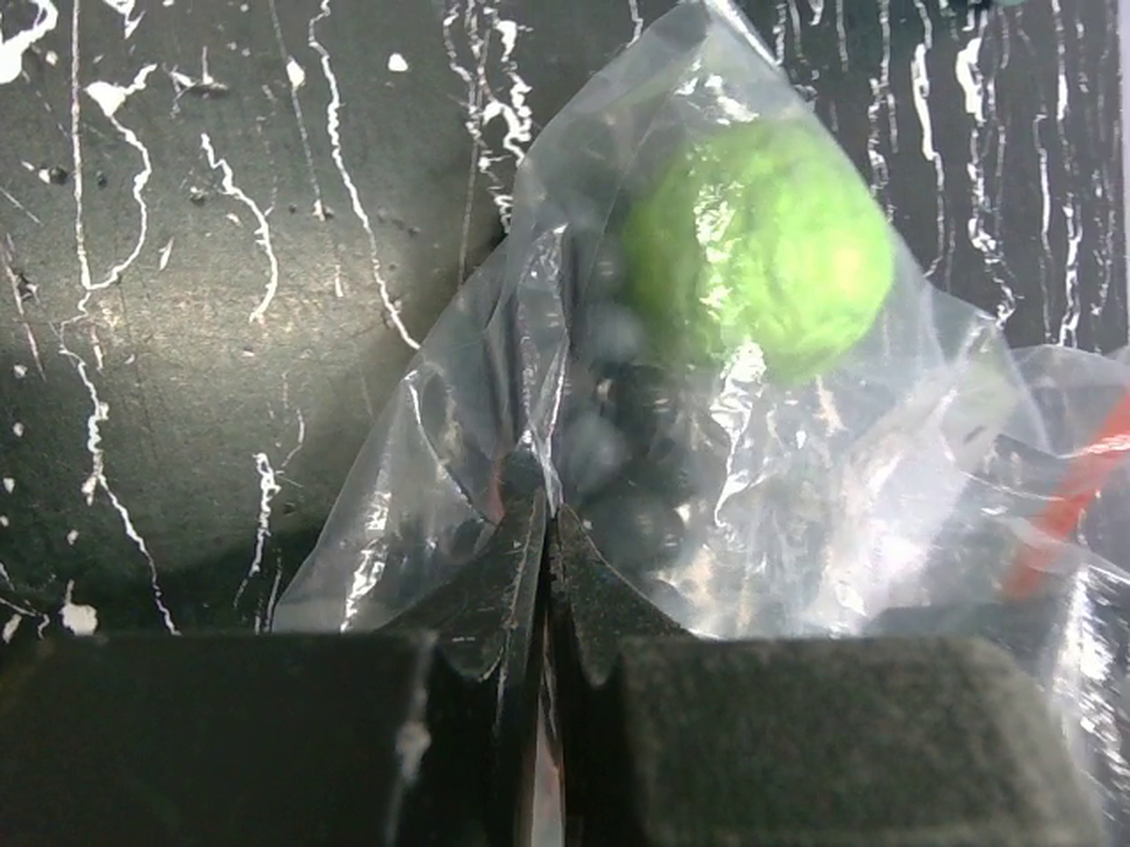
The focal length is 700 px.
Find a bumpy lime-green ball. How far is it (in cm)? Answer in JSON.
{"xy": [760, 239], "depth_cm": 16.7}
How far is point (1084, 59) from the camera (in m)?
0.440
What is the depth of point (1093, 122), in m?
0.455
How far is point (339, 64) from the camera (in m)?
0.164
